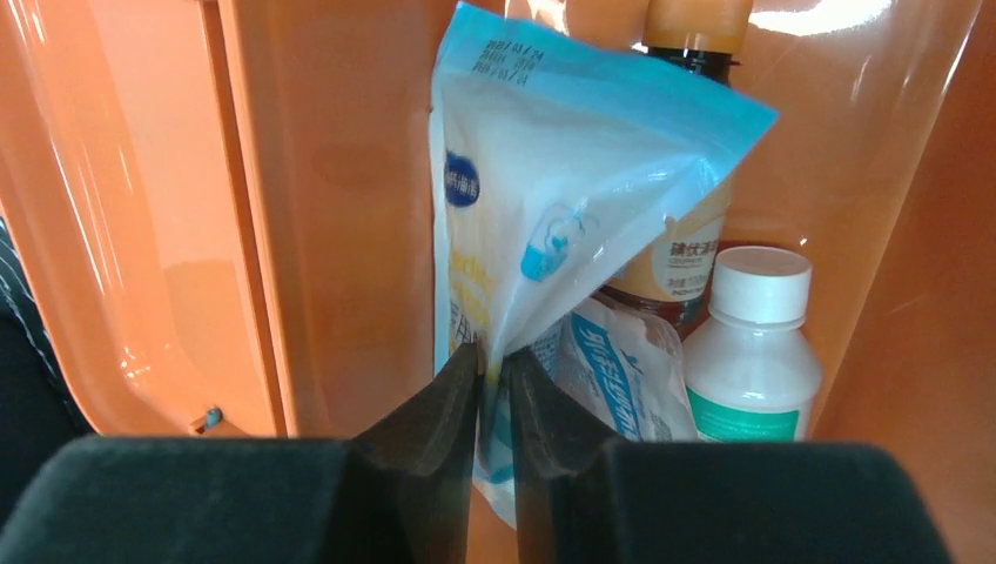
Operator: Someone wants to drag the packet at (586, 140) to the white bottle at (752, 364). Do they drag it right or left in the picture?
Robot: right
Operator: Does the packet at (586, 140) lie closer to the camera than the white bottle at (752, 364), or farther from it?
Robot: closer
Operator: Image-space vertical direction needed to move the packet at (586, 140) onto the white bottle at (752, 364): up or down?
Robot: down
